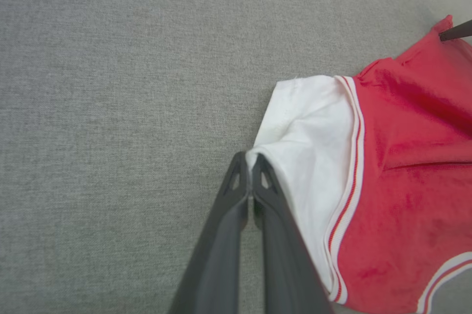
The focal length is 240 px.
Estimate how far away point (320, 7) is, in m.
0.24
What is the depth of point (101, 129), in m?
0.14
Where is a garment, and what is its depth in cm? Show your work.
Location: (406, 147)
Edges: (367, 66), (451, 277)
Span in the image = sqrt((451 - 367)^2 + (277 - 66)^2) = 227 px
Physical span: about 19.2 cm
Distance = focal length * physical span / span in the image = 240 * 19.2 / 227 = 20.3 cm
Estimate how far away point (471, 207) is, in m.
0.19
